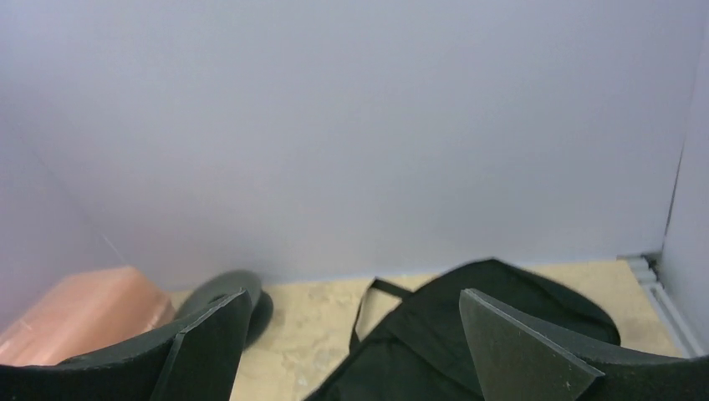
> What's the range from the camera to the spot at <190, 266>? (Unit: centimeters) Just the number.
91.4
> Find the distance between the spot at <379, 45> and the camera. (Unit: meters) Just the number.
0.533
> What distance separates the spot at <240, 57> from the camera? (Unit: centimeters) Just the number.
58.1
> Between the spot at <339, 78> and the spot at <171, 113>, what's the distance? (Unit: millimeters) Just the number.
329
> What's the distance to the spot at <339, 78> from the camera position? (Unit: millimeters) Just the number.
572
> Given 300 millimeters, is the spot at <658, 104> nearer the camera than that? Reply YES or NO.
NO.
